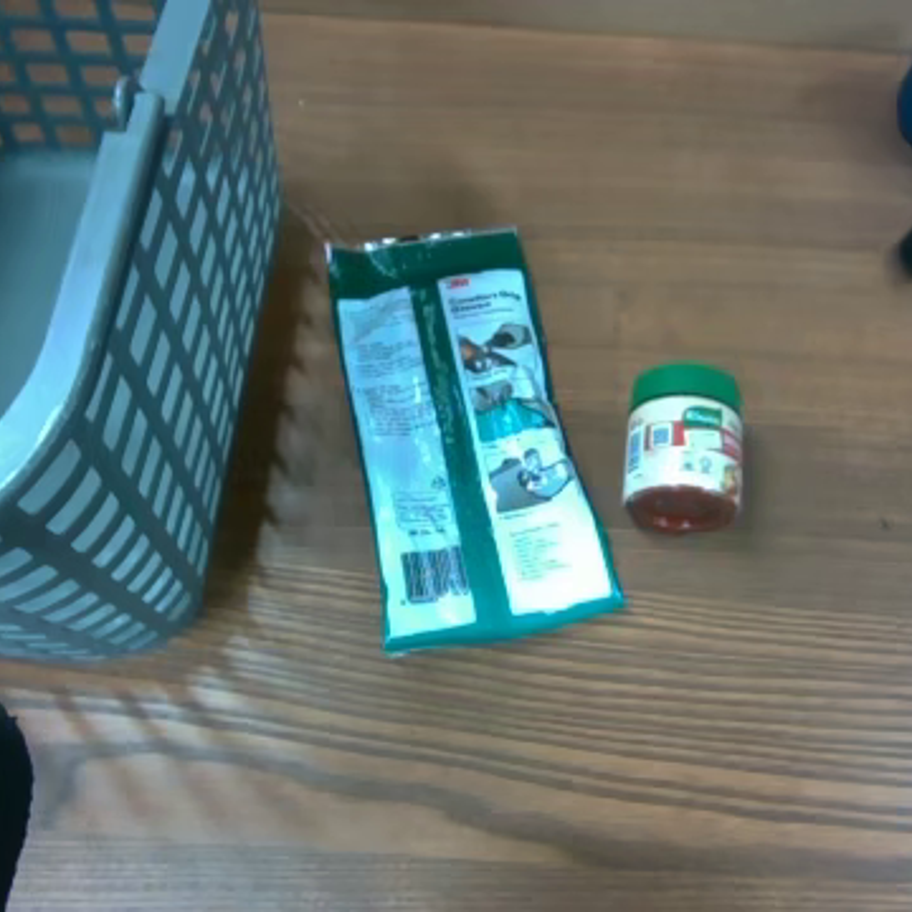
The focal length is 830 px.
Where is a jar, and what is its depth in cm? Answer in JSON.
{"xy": [685, 426], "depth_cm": 46.0}
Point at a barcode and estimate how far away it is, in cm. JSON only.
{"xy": [431, 568], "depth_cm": 47.2}
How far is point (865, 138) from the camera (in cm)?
66.1
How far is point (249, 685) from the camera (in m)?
0.456
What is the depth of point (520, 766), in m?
0.441
